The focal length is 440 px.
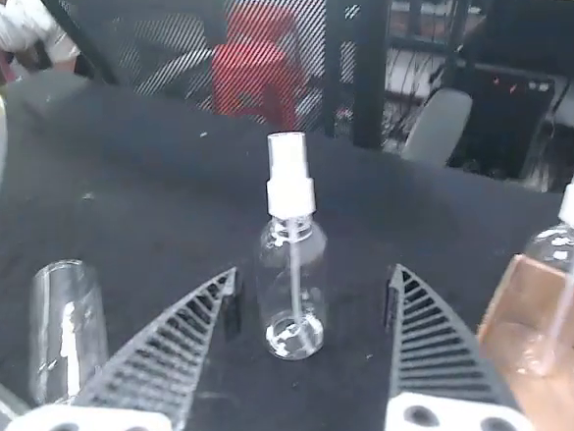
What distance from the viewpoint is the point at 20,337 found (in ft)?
0.971

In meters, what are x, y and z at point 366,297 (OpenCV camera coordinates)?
(0.057, 0.059, 0.320)

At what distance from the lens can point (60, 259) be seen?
350mm

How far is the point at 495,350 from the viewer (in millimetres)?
285

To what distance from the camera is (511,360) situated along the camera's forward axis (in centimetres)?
28.4

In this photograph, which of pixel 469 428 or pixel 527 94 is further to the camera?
pixel 527 94

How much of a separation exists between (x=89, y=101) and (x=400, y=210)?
40.5cm

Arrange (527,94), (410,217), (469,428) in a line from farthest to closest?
1. (527,94)
2. (410,217)
3. (469,428)

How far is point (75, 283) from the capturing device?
0.324 meters

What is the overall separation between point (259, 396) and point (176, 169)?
0.820 ft

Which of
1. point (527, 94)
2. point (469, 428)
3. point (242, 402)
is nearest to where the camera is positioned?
point (469, 428)

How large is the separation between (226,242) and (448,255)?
6.99 inches

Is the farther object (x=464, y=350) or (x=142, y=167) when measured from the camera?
(x=142, y=167)

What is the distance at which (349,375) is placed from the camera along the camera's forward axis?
27.4cm

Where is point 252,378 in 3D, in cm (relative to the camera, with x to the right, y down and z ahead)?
(-2.1, 9.8, 27.3)

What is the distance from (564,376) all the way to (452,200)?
0.173 metres

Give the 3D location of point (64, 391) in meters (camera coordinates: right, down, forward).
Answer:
(-0.129, 0.102, 0.262)

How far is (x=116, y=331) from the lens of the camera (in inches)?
11.70

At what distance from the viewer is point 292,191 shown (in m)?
0.236

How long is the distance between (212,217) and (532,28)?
1298mm

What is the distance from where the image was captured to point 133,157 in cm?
45.8

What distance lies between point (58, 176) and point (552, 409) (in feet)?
1.449

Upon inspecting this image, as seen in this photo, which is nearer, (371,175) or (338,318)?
(338,318)
